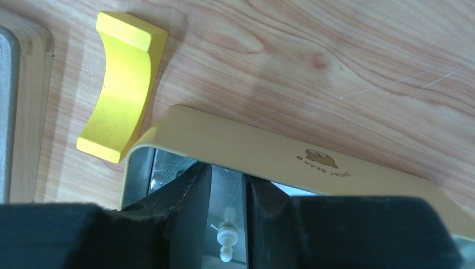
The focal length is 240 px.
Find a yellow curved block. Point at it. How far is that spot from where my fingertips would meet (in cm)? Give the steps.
Where the fingertips would meet: pixel (225, 162), depth ≈ 14.9 cm
Yellow curved block: pixel (134, 39), depth ≈ 10.7 cm
Forward = object depth - fingertip depth = 10.7 - 14.9 = -4.2 cm
Right of the fingertips ≈ -3.9 cm
Down from the fingertips ≈ -6.0 cm
Straight-line distance = sqrt(forward^2 + right^2 + down^2) = sqrt((-4.2)^2 + (-3.9)^2 + (-6.0)^2) = 8.3 cm
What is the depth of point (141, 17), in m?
0.125
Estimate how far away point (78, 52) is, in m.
0.134
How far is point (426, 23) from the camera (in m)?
0.119
